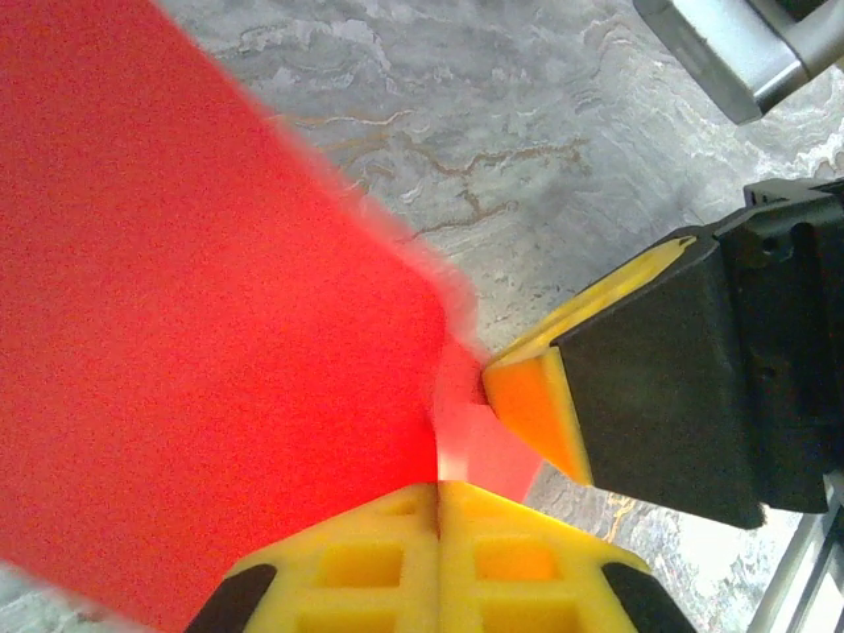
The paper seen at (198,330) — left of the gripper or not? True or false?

True

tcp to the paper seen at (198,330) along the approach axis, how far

0.033 m

